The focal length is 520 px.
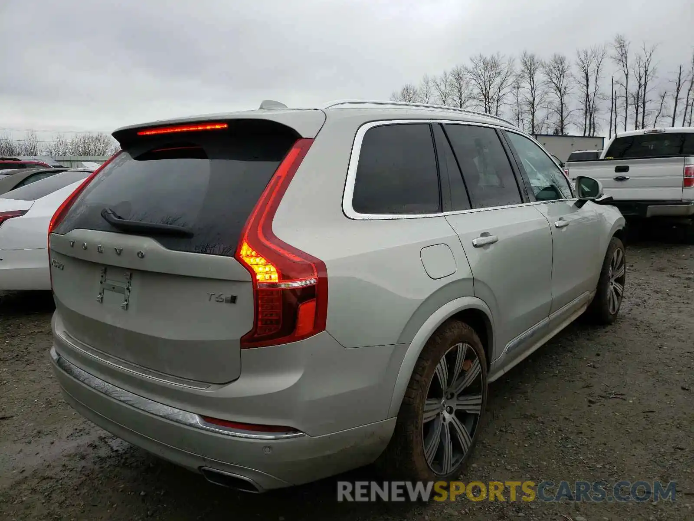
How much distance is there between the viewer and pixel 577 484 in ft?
8.43

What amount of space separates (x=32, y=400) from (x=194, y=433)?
8.05ft

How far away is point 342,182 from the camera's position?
2.10m

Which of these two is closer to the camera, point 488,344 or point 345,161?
point 345,161

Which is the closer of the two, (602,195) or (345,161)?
(345,161)

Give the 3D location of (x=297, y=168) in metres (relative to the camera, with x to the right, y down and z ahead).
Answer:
(-0.19, -0.35, 1.97)

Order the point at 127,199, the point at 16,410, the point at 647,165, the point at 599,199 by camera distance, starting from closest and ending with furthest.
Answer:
the point at 127,199 → the point at 16,410 → the point at 599,199 → the point at 647,165

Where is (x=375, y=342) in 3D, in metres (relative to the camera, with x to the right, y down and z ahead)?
(0.11, 0.31, 1.98)

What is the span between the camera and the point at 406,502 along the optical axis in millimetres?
2410

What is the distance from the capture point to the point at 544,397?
3506 millimetres

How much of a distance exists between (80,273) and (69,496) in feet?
3.79

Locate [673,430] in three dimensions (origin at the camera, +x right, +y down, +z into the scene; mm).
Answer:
(1927, 999, 3037)

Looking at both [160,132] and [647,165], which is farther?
[647,165]

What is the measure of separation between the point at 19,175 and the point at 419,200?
7.00m

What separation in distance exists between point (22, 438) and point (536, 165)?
12.6ft

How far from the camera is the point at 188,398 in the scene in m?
1.89

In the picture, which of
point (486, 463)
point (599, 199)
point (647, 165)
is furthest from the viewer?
point (647, 165)

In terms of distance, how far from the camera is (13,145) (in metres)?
59.0

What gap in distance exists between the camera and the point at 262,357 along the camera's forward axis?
1788 millimetres

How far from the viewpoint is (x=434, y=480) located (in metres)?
2.40

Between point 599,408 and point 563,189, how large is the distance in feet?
5.42

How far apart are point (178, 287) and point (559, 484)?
208 cm

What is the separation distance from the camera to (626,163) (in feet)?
27.8
